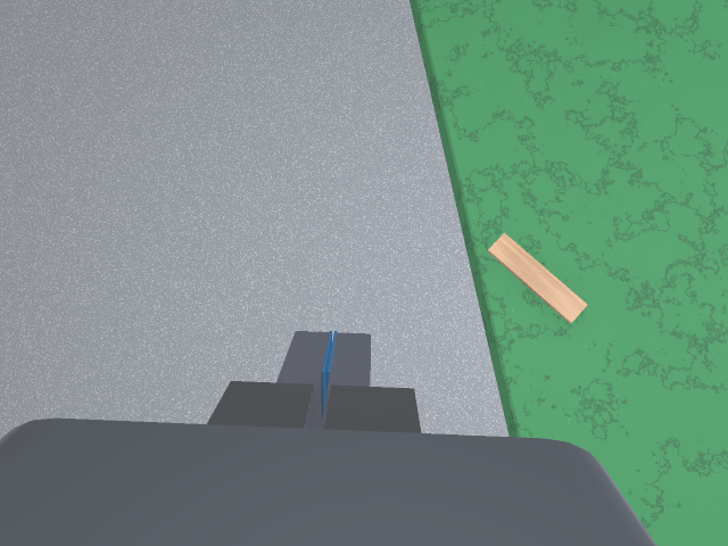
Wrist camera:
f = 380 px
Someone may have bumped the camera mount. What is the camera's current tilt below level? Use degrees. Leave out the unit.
80

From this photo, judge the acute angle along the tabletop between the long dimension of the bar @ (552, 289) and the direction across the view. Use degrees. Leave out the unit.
44

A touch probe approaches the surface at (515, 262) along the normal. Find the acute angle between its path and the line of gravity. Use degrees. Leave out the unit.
0

